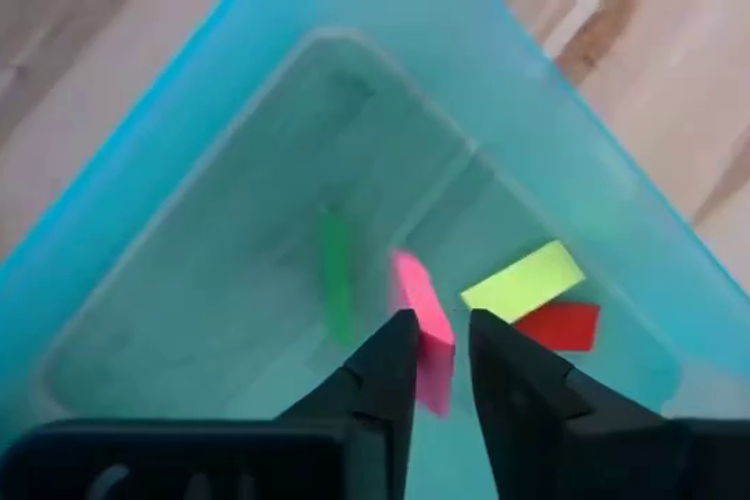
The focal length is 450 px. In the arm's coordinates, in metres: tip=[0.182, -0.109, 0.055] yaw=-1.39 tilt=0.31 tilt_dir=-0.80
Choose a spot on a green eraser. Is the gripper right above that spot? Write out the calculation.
Green eraser: pixel (336, 274)
Where the gripper would land: (386, 271)
Offset right in the image ≈ -0.019 m
Offset up in the image ≈ 0.000 m
Image right, in the arm's axes = (cos(yaw), sin(yaw)) = (cos(-1.39), sin(-1.39)) = (0.180, -0.984)
Image up, in the arm's axes = (-sin(yaw), cos(yaw)) = (0.984, 0.180)
Move = offset right · image right + offset up · image up = -0.019 · (0.180, -0.984) + 0.000 · (0.984, 0.180) = (-0.003, 0.019) m
Target = tip + move = (0.182, -0.109) + (-0.003, 0.019) = (0.179, -0.090) m
Length of the move = √((-0.003)² + 0.019²) = 0.019 m
Lined up (within 0.02 m)? 0.019 < 0.02, so yes
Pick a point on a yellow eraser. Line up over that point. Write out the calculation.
Yellow eraser: pixel (524, 278)
Where the gripper would land: (386, 271)
Offset right in the image ≈ 0.055 m
Offset up in the image ≈ -0.004 m
Image right, in the arm's axes = (cos(yaw), sin(yaw)) = (cos(-1.39), sin(-1.39)) = (0.180, -0.984)
Image up, in the arm's axes = (-sin(yaw), cos(yaw)) = (0.984, 0.180)
Move = offset right · image right + offset up · image up = 0.055 · (0.180, -0.984) + (-0.004) · (0.984, 0.180) = (0.006, -0.055) m
Target = tip + move = (0.182, -0.109) + (0.006, -0.055) = (0.188, -0.164) m
Length of the move = √(0.006² + (-0.055)²) = 0.055 m
Lined up to begin with (within 0.02 m)? 0.055 ≥ 0.02, so no
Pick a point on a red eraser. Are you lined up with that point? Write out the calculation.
Red eraser: pixel (559, 327)
Where the gripper would land: (386, 271)
Offset right in the image ≈ 0.076 m
Offset up in the image ≈ -0.029 m
Image right, in the arm's axes = (cos(yaw), sin(yaw)) = (cos(-1.39), sin(-1.39)) = (0.180, -0.984)
Image up, in the arm's axes = (-sin(yaw), cos(yaw)) = (0.984, 0.180)
Move = offset right · image right + offset up · image up = 0.076 · (0.180, -0.984) + (-0.029) · (0.984, 0.180) = (-0.015, -0.080) m
Target = tip + move = (0.182, -0.109) + (-0.015, -0.080) = (0.167, -0.189) m
Length of the move = √((-0.015)² + (-0.080)²) = 0.081 m
Lined up (within 0.02 m)? 0.081 ≥ 0.02, so no
